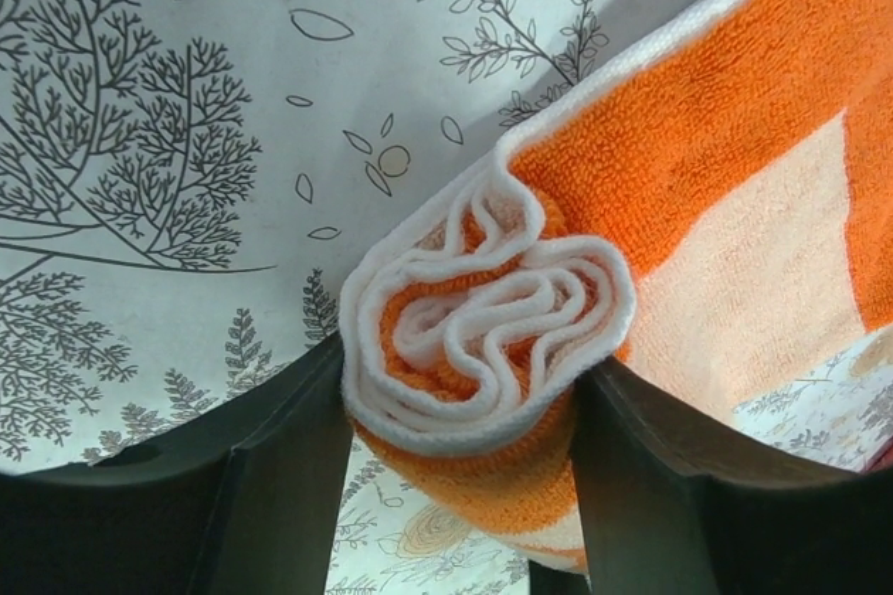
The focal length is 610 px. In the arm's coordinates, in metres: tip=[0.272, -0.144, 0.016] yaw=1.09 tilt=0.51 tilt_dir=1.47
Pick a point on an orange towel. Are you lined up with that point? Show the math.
Orange towel: pixel (744, 187)
Where the gripper would land: (459, 340)
Error right in the picture: about 0.082 m
Error up in the picture: about 0.022 m
Picture right, in the arm's axes = (cos(yaw), sin(yaw)) = (cos(1.09), sin(1.09)) = (0.462, 0.887)
Picture up, in the arm's axes = (-sin(yaw), cos(yaw)) = (-0.887, 0.462)
Move = error right * picture right + error up * picture up = 0.082 * (0.462, 0.887) + 0.022 * (-0.887, 0.462) = (0.018, 0.083) m
Target = tip + move = (0.272, -0.144) + (0.018, 0.083) = (0.290, -0.061) m
Length of the move = sqrt(0.018^2 + 0.083^2) = 0.085 m
Lined up (within 0.02 m)? 0.085 >= 0.02, so no
